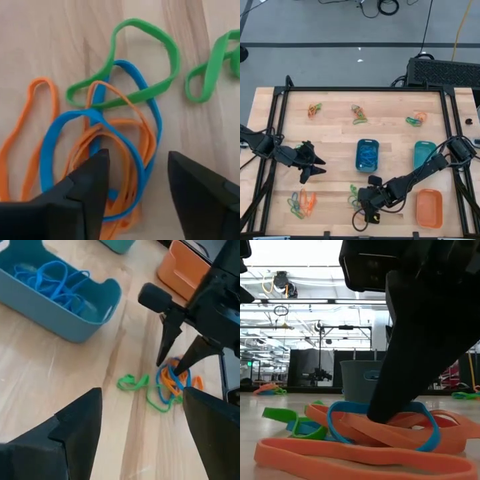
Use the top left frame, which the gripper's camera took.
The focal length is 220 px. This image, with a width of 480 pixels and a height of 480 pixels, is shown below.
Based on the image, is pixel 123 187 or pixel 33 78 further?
pixel 33 78

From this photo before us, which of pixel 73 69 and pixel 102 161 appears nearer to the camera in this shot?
pixel 102 161

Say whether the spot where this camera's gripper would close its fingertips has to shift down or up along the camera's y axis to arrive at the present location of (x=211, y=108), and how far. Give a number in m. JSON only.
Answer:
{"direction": "up", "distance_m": 0.025}

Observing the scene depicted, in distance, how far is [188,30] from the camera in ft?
0.407

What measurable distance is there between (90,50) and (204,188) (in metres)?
0.099

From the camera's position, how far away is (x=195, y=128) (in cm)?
11.6

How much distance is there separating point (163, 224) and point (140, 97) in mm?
67

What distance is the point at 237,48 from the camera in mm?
109

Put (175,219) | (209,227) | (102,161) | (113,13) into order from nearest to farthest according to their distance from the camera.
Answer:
(209,227)
(102,161)
(175,219)
(113,13)

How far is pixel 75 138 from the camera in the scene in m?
0.123

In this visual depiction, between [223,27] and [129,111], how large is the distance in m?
0.072

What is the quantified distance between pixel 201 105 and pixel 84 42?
7.8 cm

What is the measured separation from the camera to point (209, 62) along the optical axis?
0.109m

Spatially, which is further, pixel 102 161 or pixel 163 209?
pixel 163 209

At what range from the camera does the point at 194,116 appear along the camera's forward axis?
11.7 centimetres

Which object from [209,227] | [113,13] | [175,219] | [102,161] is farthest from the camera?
[113,13]

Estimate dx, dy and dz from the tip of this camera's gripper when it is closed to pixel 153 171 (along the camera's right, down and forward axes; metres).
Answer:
(0.007, 0.009, 0.006)

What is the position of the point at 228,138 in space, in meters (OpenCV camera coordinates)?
(0.057, 0.010, 0.113)

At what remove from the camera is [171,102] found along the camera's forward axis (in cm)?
11.9

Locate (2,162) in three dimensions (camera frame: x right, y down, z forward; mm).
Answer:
(-69, 25, 125)

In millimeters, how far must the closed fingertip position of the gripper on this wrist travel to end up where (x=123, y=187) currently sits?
18

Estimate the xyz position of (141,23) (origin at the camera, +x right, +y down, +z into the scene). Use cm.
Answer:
(1.2, -5.4, 12.1)

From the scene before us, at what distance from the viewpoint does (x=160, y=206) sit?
4.41 inches

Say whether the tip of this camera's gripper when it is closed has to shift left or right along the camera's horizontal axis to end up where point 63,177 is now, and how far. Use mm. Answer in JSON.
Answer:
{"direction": "left", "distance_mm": 41}

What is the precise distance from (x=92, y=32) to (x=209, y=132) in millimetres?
90

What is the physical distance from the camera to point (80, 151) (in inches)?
4.58

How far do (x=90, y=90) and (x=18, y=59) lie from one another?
55 millimetres
